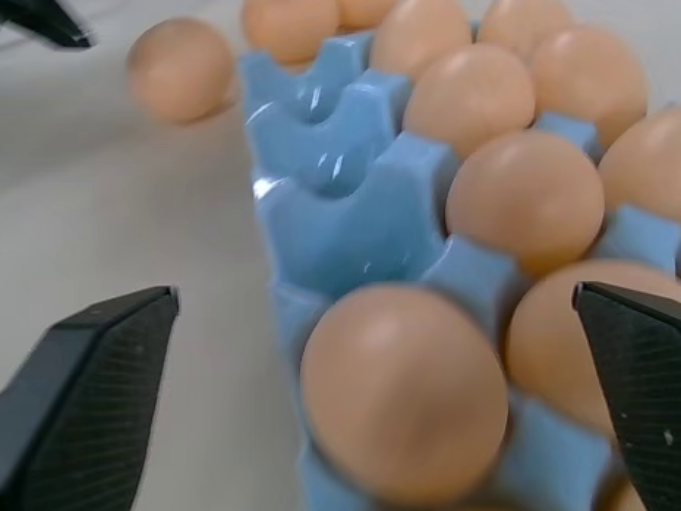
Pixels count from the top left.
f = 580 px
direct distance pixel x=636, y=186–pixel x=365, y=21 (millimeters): 190
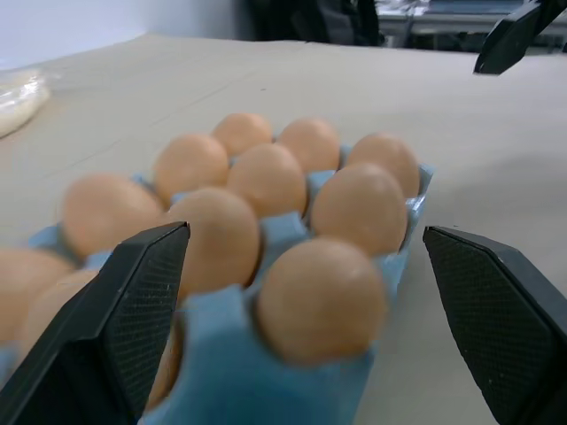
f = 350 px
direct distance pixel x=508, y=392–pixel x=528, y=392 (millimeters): 5
